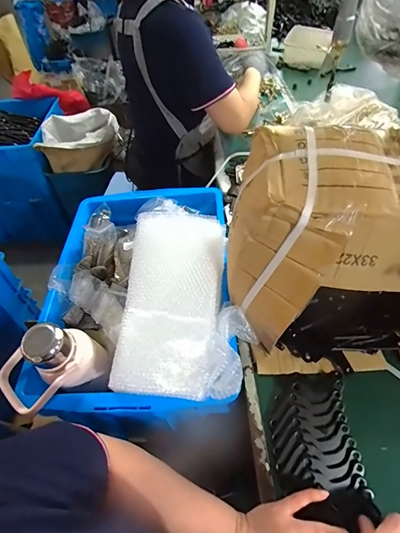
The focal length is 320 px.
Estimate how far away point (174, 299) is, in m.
0.524
